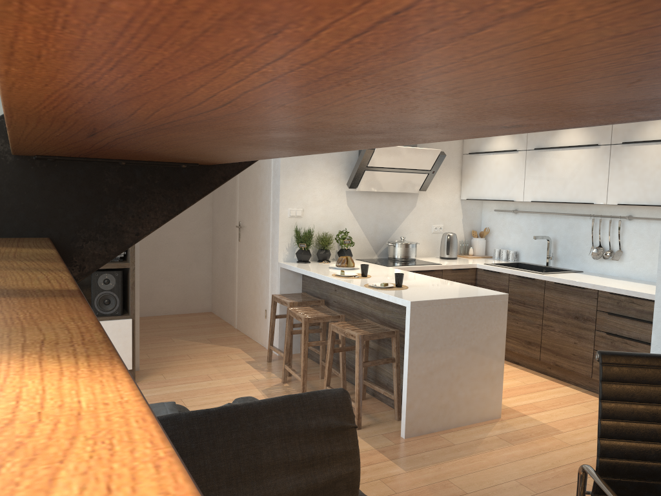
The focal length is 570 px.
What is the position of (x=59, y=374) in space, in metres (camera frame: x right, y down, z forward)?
(-0.12, 0.05, 0.25)

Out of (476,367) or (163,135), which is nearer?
(163,135)

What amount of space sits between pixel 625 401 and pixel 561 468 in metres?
1.60

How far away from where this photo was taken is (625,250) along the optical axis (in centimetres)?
477

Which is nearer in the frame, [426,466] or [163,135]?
[163,135]

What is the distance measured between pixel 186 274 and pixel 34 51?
6787 millimetres

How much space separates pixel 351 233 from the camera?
5472 mm

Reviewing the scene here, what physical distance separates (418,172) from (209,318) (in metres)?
2.93

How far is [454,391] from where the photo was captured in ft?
12.0

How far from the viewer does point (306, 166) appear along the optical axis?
5.17m

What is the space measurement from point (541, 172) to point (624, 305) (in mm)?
1489

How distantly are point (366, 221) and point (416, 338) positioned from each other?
2239mm

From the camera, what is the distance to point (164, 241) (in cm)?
661

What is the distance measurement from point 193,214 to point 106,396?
6.71m

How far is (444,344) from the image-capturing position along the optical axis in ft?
11.7

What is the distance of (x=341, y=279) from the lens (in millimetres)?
4208

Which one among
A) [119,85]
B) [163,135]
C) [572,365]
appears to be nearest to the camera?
[119,85]

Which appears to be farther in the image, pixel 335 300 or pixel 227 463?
pixel 335 300

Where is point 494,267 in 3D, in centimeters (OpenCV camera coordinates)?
(151, 18, 527)

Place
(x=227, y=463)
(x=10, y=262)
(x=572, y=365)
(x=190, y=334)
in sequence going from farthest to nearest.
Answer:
(x=190, y=334)
(x=572, y=365)
(x=227, y=463)
(x=10, y=262)

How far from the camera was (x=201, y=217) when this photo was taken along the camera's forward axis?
679cm

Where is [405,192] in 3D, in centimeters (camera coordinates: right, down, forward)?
(73, -55, 563)

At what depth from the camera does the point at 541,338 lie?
190 inches
